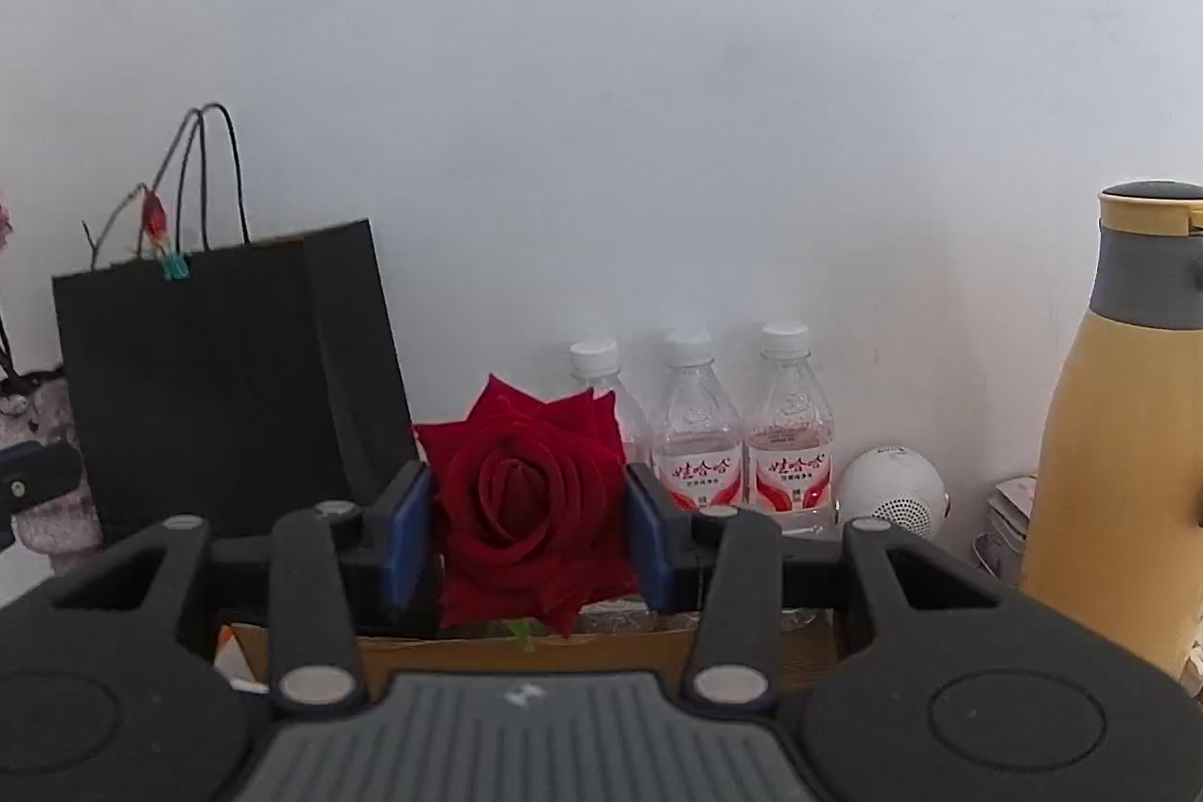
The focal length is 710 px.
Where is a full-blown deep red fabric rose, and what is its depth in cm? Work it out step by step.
Position in the image: (527, 473)
Edge pixels: (438, 518), (622, 491)
Span in pixels = √((622 − 438)² + (518 − 491)²) = 186 px
True span ≈ 3.4 cm
Distance = focal length × true span ÷ span in pixels = 710 × 3.4 ÷ 186 = 13.0 cm
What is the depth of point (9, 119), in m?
0.533
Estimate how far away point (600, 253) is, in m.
0.471
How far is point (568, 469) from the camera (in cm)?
12.5
